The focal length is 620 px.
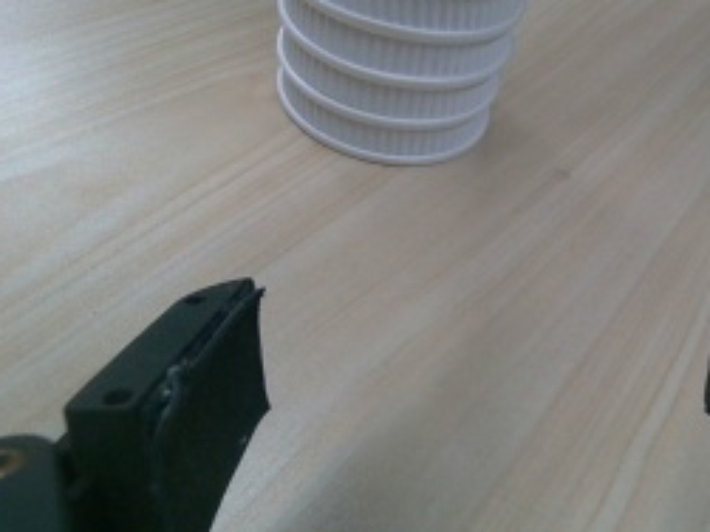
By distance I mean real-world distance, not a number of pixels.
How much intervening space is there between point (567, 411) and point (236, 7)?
20.7 cm

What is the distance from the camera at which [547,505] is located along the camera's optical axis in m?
0.14

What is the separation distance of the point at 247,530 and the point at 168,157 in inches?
4.63

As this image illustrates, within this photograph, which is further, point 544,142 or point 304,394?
point 544,142

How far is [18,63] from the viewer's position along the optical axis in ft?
0.71

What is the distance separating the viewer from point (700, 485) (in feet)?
0.47

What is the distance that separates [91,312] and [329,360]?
5.9 cm

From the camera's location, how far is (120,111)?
0.21 metres

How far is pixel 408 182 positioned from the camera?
0.663 ft

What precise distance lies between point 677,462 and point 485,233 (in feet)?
0.28

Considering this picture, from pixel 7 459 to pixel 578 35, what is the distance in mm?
292

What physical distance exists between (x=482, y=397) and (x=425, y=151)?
0.290 feet

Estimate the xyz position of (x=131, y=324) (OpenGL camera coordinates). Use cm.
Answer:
(-5.4, -1.4, -15.7)

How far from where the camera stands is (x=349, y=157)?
20.7 centimetres

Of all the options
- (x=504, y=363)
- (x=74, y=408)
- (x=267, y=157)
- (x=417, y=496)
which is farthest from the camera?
(x=267, y=157)

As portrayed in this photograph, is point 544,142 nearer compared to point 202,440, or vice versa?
point 202,440

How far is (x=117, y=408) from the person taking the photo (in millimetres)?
65

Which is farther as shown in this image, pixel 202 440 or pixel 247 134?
pixel 247 134

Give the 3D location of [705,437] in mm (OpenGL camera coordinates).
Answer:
(92, -45, -151)

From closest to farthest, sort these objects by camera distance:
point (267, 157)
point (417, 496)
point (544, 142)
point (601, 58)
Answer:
point (417, 496)
point (267, 157)
point (544, 142)
point (601, 58)

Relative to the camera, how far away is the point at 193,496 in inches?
2.95

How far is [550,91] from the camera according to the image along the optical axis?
25.0cm

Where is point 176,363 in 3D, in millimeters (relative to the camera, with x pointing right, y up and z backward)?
(-20, -11, -74)
